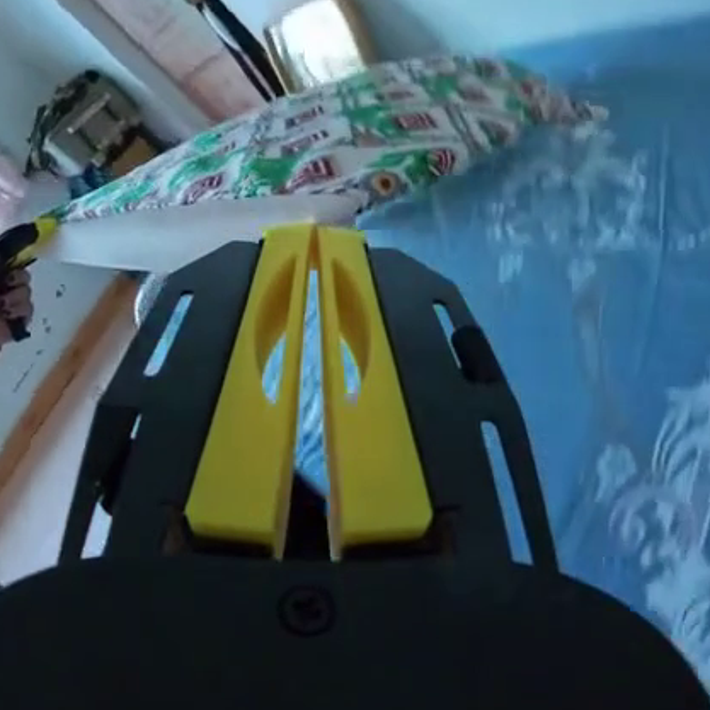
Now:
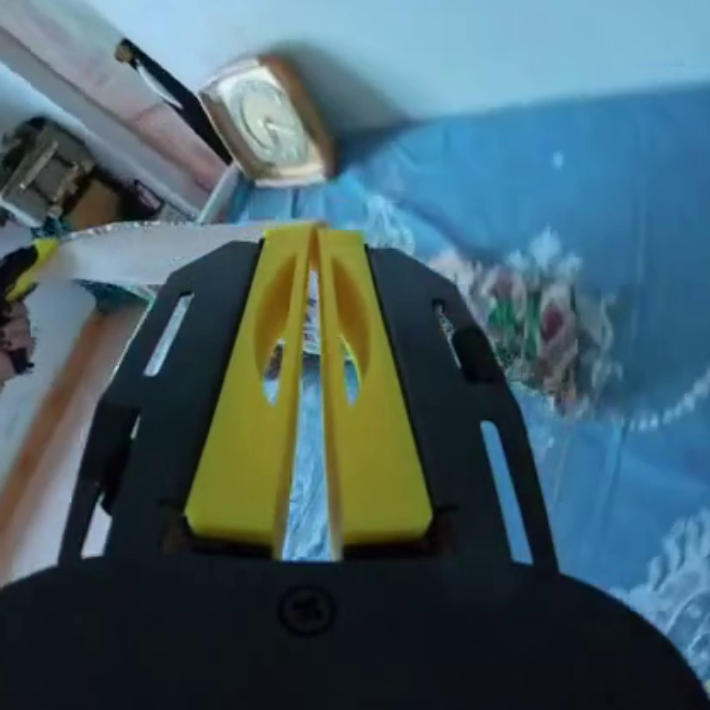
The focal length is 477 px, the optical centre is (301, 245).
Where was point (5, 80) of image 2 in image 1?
[67, 31]
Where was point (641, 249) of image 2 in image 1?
[666, 122]
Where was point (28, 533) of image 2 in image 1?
[32, 484]
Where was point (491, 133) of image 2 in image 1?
[532, 58]
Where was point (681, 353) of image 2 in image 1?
[708, 189]
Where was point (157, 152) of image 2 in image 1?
[203, 110]
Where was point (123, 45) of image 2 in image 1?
out of view
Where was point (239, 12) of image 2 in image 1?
out of view
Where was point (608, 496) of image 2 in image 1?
[655, 307]
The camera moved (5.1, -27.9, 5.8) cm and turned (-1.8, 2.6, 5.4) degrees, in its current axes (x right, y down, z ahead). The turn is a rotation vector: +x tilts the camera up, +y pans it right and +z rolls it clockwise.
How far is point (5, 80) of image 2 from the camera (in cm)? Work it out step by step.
Same point in image 1: (67, 31)
Lens distortion: too large to triangulate
Depth ~ 235.0 cm
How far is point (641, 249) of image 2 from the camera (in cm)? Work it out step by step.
Same point in image 1: (666, 122)
Lens distortion: too large to triangulate
Depth ~ 59.0 cm
